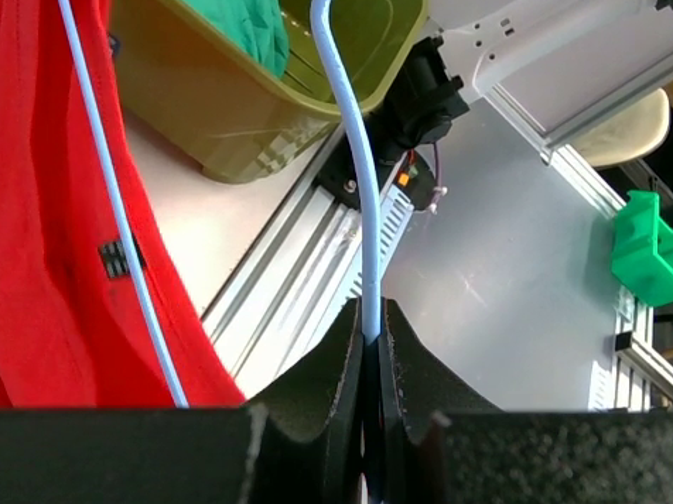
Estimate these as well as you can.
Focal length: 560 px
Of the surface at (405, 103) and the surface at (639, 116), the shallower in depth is the surface at (405, 103).
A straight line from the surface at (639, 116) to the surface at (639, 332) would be 715 millimeters long.
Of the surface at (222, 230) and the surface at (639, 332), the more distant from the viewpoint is the surface at (639, 332).
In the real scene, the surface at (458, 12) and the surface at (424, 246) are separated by 400 millimeters, point to point.
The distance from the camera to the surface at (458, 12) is 812 millimeters.
